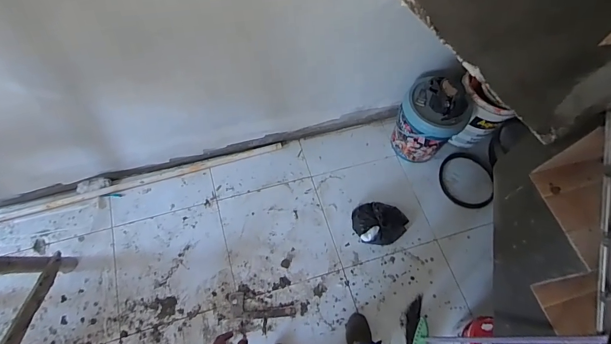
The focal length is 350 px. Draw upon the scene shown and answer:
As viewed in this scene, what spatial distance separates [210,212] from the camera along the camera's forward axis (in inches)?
71.69

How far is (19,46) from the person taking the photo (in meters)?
1.17

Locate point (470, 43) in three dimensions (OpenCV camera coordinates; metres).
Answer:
(0.181, -0.141, 0.381)

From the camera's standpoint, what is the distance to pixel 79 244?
5.627 ft

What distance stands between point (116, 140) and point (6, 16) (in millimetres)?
687

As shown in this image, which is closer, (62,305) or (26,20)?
(26,20)

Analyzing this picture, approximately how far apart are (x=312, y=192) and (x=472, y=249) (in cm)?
89.5

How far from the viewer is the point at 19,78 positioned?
1.26m

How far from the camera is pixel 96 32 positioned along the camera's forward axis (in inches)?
48.57

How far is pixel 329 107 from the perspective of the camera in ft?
6.28

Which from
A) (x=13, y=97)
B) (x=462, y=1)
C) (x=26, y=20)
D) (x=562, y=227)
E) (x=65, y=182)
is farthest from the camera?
(x=65, y=182)

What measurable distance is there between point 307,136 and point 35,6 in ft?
4.29

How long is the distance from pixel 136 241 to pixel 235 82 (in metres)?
0.94

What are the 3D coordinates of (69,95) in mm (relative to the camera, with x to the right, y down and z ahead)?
(-955, -308, 1401)

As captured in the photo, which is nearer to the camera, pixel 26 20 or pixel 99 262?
pixel 26 20

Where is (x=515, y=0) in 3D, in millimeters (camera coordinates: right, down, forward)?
(202, -165, 334)

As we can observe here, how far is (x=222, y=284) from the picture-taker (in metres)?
1.66

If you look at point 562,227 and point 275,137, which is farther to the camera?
point 275,137

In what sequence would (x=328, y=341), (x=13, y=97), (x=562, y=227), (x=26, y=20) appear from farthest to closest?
1. (x=328, y=341)
2. (x=13, y=97)
3. (x=26, y=20)
4. (x=562, y=227)

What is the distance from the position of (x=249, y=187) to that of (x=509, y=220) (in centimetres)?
124.1

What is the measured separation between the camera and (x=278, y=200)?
73.53 inches

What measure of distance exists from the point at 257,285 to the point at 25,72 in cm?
126.0

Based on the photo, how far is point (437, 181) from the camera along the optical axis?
195.5 cm
